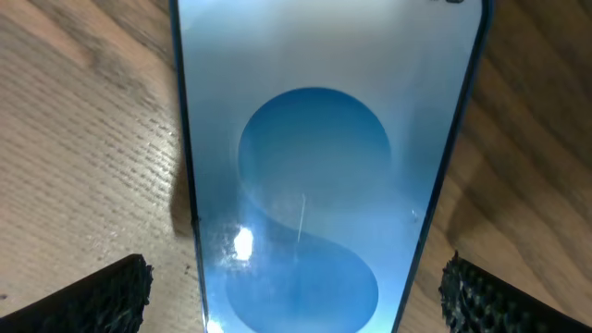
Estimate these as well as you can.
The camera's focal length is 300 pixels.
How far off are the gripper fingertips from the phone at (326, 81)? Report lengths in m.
0.059 meters
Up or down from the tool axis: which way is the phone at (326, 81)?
up
